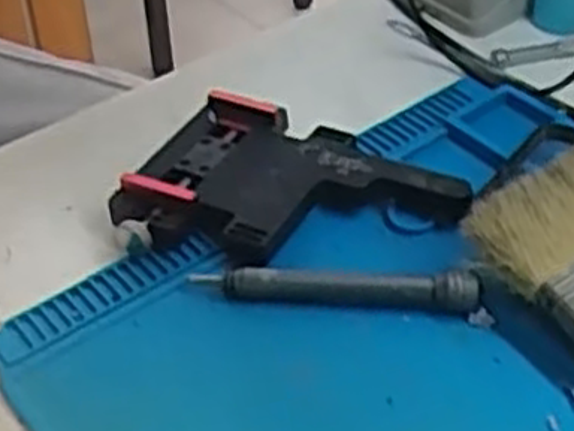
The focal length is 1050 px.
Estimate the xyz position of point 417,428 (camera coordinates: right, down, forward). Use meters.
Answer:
(0.052, 0.085, 0.425)

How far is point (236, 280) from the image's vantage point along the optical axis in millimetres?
475

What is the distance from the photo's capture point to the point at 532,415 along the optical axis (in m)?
0.428

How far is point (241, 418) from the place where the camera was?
16.99 inches

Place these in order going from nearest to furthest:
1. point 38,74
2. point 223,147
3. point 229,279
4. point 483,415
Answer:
point 483,415 → point 229,279 → point 223,147 → point 38,74

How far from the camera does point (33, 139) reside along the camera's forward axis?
0.583m

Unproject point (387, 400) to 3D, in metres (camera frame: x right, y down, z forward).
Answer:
(0.042, 0.076, 0.437)

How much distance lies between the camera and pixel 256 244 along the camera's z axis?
1.578ft

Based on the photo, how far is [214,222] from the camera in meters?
0.507

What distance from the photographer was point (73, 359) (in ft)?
1.531

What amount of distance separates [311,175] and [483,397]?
0.461 ft

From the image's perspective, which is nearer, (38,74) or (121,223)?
(121,223)

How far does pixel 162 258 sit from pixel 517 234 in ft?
0.556

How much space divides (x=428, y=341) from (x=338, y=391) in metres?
0.048

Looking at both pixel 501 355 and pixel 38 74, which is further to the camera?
pixel 38 74

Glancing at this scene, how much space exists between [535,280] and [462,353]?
44mm

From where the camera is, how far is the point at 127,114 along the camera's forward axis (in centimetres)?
59.9

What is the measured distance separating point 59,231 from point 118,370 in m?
0.100

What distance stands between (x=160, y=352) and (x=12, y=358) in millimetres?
66

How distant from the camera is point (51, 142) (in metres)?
0.579

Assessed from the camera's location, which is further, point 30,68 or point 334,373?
point 30,68

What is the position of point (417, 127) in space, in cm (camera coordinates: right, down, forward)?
(7.1, -4.7, 56.9)

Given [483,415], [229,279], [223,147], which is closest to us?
[483,415]
